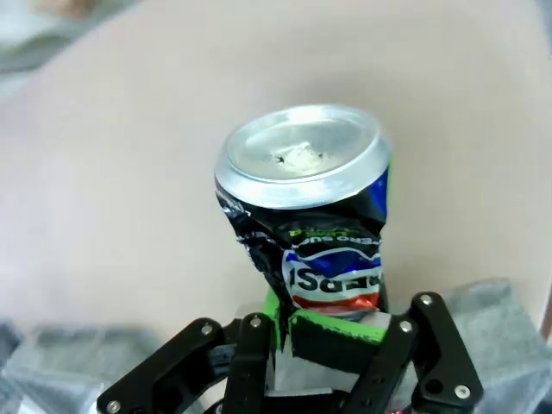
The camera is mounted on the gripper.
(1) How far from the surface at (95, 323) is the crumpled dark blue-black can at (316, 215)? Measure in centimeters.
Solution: 37.9 cm
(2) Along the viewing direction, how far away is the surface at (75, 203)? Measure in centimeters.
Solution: 28.3 cm
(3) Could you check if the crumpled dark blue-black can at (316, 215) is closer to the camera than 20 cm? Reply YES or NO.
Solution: YES
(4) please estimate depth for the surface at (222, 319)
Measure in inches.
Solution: 11.9 in
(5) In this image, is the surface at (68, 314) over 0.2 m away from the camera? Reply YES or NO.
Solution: YES
